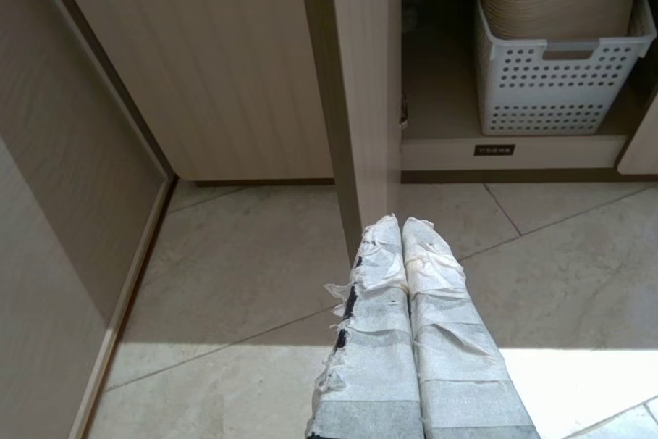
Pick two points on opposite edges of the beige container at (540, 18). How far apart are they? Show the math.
Actual size ≈ 23.0 cm
Opposite edges: (486, 18), (629, 18)
Apparent size = 629 − 486 = 143 px
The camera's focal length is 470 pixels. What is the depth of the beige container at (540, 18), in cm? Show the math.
Depth = focal length × actual size / apparent size = 470 × 23.0 / 143 = 75.6 cm
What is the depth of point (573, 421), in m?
0.679
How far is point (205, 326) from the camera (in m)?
0.797
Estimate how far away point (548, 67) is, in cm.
75.8
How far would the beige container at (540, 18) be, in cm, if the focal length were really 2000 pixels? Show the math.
Depth = focal length × actual size / apparent size = 2000 × 23.0 / 143 = 321.7 cm
